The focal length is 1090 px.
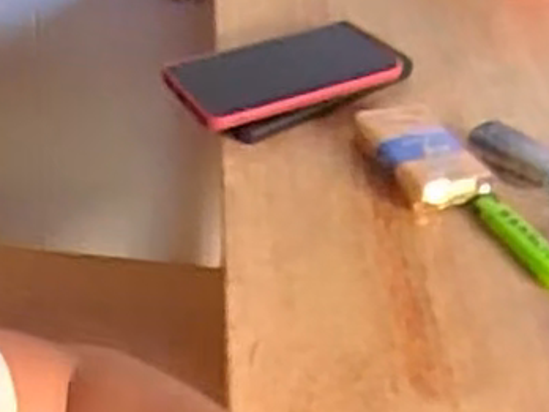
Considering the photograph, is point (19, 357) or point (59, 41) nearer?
point (19, 357)

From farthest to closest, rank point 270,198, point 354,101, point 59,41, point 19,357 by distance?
point 59,41 > point 354,101 > point 270,198 > point 19,357

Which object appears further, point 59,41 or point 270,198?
point 59,41

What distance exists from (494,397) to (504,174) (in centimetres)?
17.5

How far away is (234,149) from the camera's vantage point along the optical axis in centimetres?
68.4

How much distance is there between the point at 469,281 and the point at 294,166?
12.8 centimetres

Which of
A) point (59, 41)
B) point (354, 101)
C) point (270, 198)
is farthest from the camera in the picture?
point (59, 41)

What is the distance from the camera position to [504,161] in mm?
687

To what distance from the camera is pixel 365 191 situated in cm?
66.4

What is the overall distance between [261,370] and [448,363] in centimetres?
9.7

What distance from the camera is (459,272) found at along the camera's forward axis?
2.060 feet

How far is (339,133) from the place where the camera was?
71.0 centimetres

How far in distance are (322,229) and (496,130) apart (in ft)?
0.484

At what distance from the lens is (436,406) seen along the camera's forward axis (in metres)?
0.552

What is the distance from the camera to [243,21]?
849 mm

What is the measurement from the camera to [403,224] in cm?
64.9

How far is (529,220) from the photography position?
0.681 m

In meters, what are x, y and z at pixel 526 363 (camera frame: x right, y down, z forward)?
(0.128, 0.080, 0.577)

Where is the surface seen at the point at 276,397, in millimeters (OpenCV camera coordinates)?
(1, 93, 545)

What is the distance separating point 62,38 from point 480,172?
0.437 m

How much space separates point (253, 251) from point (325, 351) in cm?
7.8

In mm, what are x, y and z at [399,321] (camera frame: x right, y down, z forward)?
(66, 61, 595)
